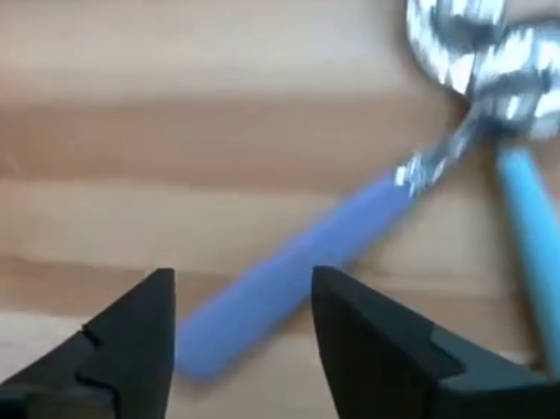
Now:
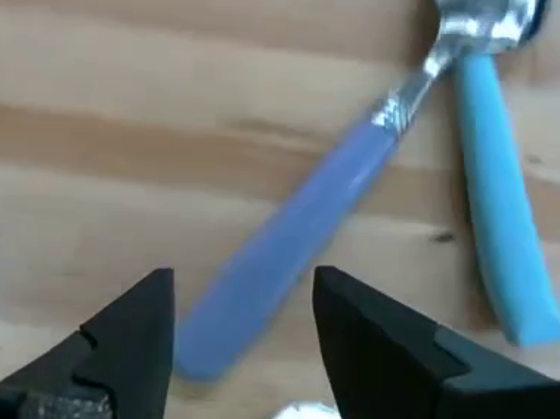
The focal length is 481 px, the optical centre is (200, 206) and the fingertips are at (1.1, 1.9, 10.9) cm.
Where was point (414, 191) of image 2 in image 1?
[479, 317]
